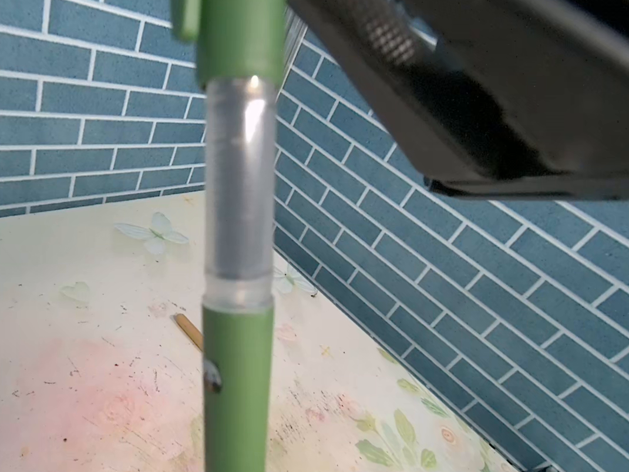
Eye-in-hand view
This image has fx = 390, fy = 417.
How far off is the spot at pixel (151, 272) from whoever took this picture in centimeters? Digits only.
52.7
What depth does the camera see the spot at pixel (50, 180) at in centimeters? Digits only.
49.8
Let me know how far beyond the spot at pixel (258, 390) the spot at pixel (188, 225) sits along the viewing direction. (in centimeters) Digits only.
60.8
